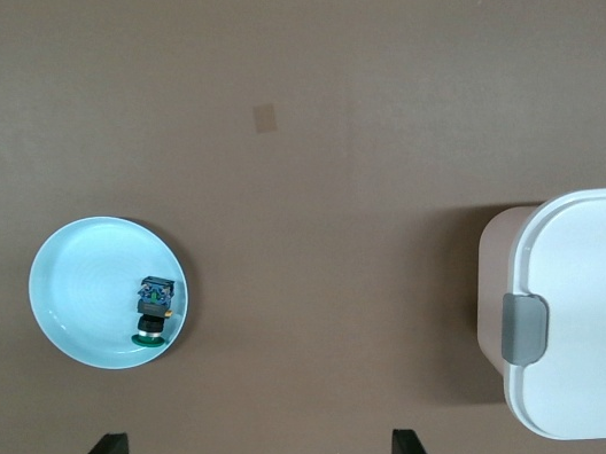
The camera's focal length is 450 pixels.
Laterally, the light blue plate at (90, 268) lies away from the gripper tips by 0.232 m to the left.
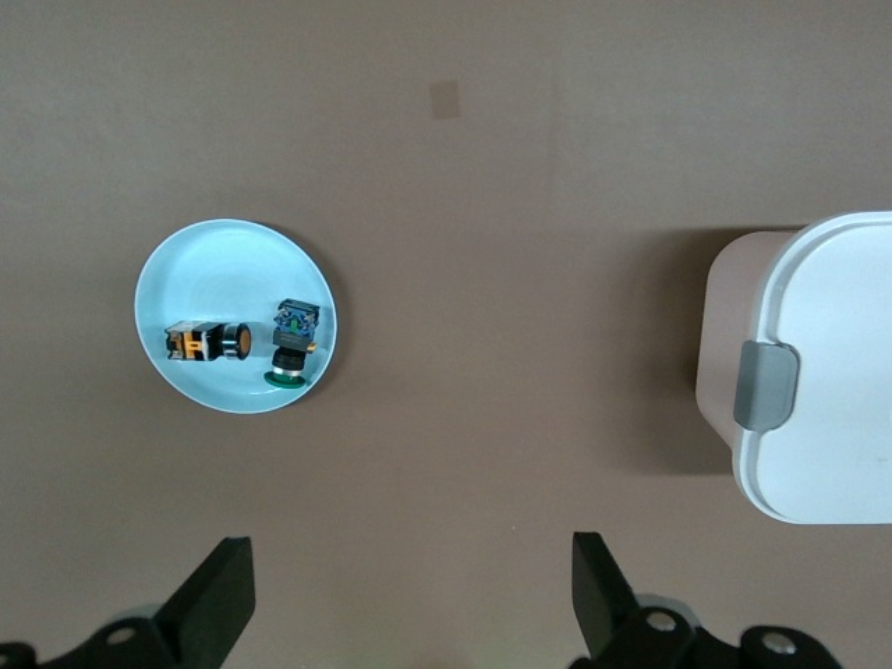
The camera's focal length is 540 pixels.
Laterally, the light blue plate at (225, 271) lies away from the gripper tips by 0.200 m to the left.
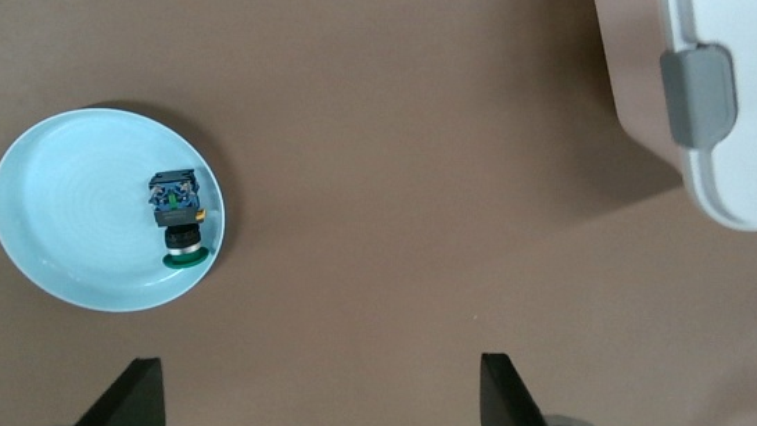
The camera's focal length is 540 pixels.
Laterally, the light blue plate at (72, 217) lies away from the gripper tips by 0.237 m to the left.
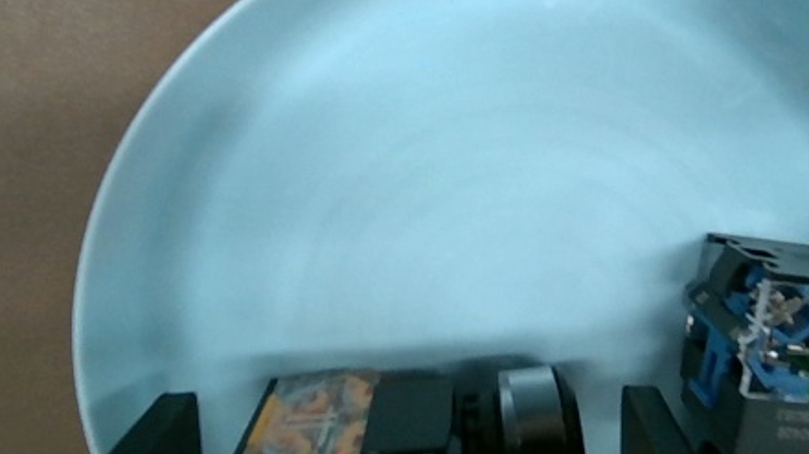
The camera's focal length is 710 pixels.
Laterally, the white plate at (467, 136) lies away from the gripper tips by 0.012 m to the right.
